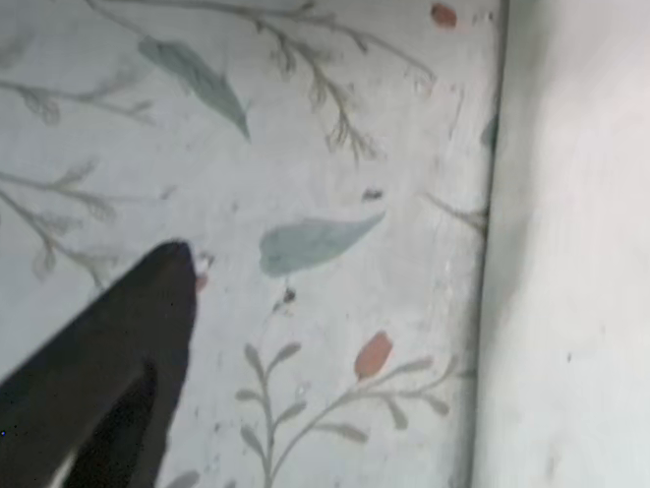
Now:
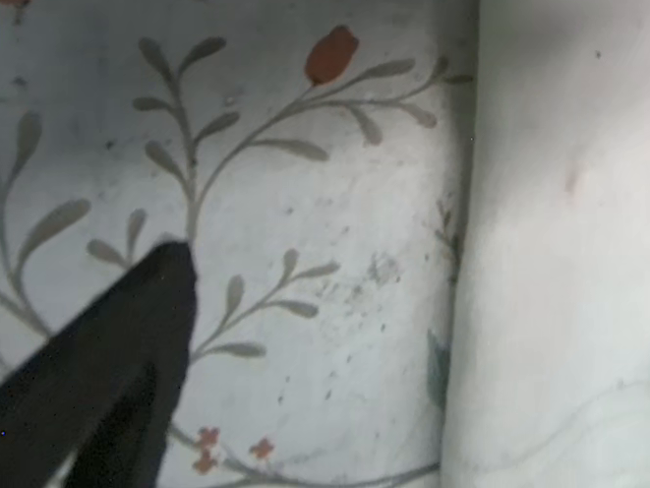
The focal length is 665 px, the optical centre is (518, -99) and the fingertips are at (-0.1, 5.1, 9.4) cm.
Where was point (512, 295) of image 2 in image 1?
out of view
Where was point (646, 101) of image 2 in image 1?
[613, 398]
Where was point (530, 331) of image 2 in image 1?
out of view
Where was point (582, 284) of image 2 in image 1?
out of view
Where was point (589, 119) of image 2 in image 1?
[565, 414]
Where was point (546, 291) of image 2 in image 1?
out of view
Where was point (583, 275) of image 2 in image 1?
out of view
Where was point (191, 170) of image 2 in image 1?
[269, 449]
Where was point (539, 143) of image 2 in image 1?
[524, 433]
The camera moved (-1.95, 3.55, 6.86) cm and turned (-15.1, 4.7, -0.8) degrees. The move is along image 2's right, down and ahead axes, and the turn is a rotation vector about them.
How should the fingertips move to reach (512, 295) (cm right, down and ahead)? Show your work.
Match in image 1: out of view, so can't triangulate
Depth by eye ≈ 13.1 cm
Right of the camera ≈ -0.1 cm
Down from the camera ≈ 7.3 cm
Offset = (right, down, depth) - fingertips = (-0.1, 7.3, 13.1) - (-0.1, 5.1, 9.4) = (0.0, 2.2, 3.7) cm
Would the fingertips close on that exact spot? no
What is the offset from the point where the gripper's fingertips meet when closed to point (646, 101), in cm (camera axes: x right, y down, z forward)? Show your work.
Match in image 1: (613, 398)
Lens distortion: small
With the camera's turn undone = (613, 398) rotated by (15.1, -4.7, 0.8) degrees = (544, 164)
Parallax in x = 544 - 646 = -102 px
Pixels from centre = 544 - 518 = 26 px
Depth = (focal length · move right - pixels from centre · move ahead) / parallax = (665 · (-1.95) - 26 · 6.86) / (-102) = (-1296.75 - 178.36) / (-102) = -1475.11 / (-102) = 14.5 cm
Right of the camera ≈ 2.8 cm
Down from the camera ≈ 4.1 cm
Offset = (right, down, depth) - fingertips = (2.8, 4.1, 14.5) - (-0.1, 5.1, 9.4) = (2.9, -1.0, 5.1) cm
Would the fingertips close on that exact spot? no
